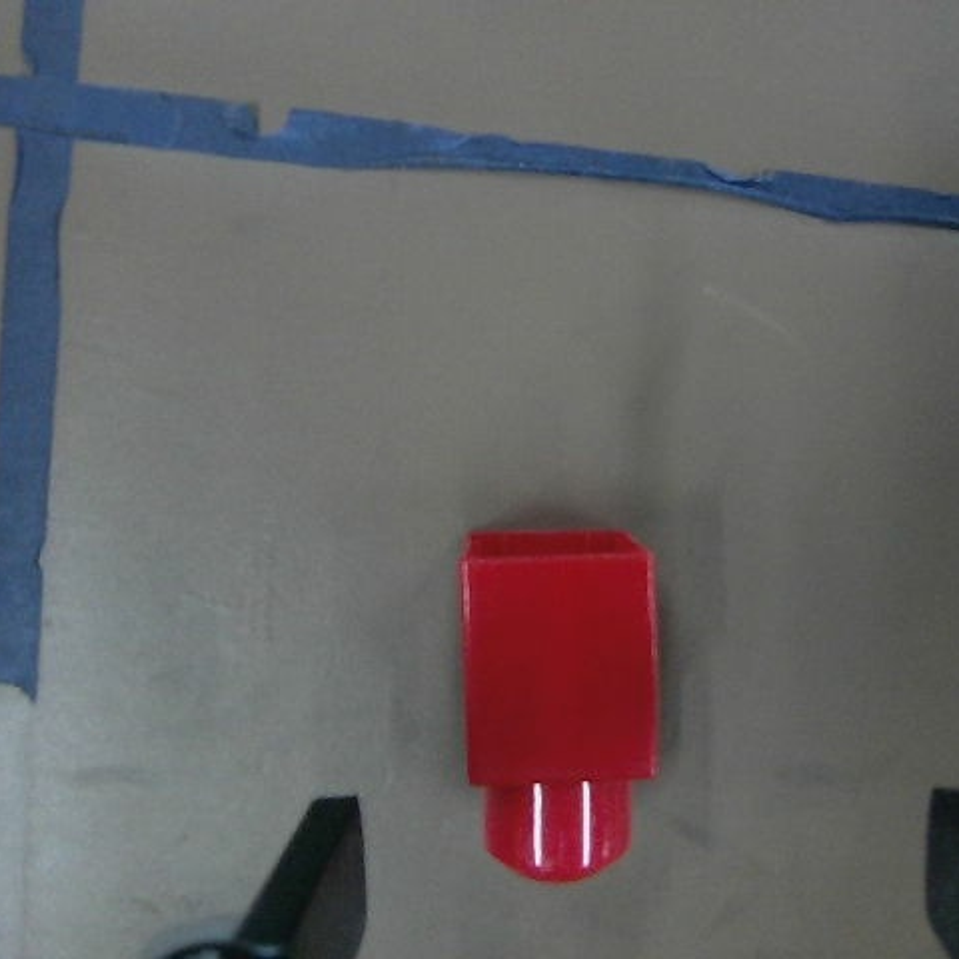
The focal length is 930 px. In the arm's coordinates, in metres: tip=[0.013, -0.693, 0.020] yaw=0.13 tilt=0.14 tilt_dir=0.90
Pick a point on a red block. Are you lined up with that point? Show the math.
Red block: pixel (556, 604)
Going straight down, the gripper lands at: (640, 816)
Error right in the picture: about -0.015 m
Error up in the picture: about 0.039 m
Picture right, in the arm's axes = (cos(yaw), sin(yaw)) = (cos(0.13), sin(0.13)) = (0.992, 0.130)
Picture up, in the arm's axes = (-sin(yaw), cos(yaw)) = (-0.130, 0.992)
Move = error right * picture right + error up * picture up = -0.015 * (0.992, 0.130) + 0.039 * (-0.130, 0.992) = (-0.020, 0.037) m
New position = tip + move = (0.013, -0.693) + (-0.020, 0.037) = (-0.007, -0.656) m
Length of the move = sqrt((-0.020)^2 + 0.037^2) = 0.042 m
Lined up (within 0.02 m)? 0.042 >= 0.02, so no
